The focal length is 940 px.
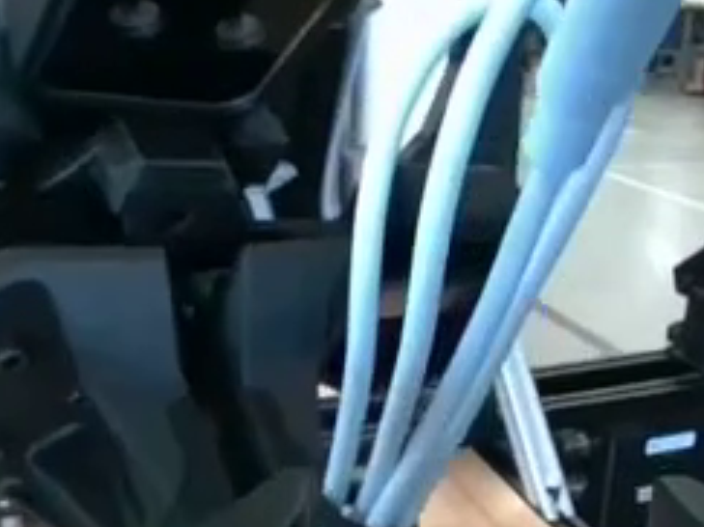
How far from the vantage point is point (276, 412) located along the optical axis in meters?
0.163

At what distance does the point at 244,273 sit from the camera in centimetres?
16.7

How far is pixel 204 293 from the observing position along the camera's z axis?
0.574 ft

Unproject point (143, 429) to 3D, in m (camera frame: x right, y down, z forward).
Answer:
(-0.033, 0.027, 0.148)

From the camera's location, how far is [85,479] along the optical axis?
16.2cm

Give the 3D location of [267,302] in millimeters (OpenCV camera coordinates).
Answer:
(-15, 7, 168)

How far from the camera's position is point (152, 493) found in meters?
0.146

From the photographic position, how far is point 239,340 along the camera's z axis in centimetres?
16.5

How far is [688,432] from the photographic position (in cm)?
73.6

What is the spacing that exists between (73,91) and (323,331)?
6.1cm

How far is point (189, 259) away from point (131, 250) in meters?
0.024

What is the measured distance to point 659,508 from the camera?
0.098 metres

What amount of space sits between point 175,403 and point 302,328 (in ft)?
0.096

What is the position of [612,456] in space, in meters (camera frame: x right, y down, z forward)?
(0.206, 0.152, 0.719)

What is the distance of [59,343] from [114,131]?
45 millimetres

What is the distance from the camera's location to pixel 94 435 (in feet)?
0.517

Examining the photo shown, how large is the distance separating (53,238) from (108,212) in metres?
0.011
